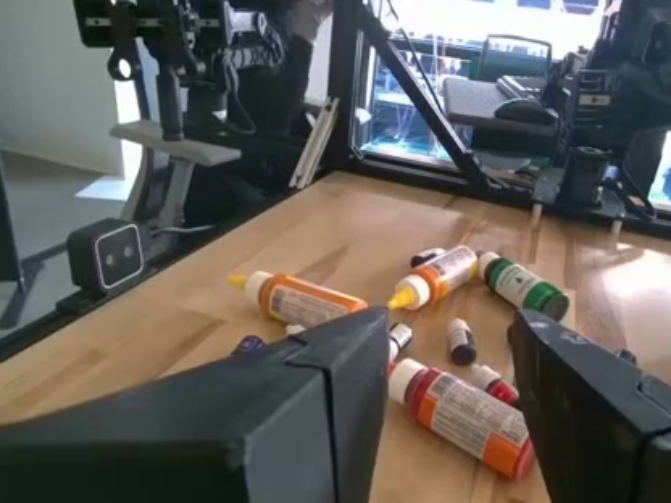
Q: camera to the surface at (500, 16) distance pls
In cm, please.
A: About 307.3 cm
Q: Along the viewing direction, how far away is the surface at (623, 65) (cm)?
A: About 50.8 cm
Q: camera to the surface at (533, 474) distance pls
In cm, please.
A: About 29.5 cm
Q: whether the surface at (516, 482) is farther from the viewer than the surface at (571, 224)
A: Nope
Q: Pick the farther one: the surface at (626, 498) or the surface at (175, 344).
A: The surface at (175, 344)
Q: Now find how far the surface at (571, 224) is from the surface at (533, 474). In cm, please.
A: About 44.5 cm
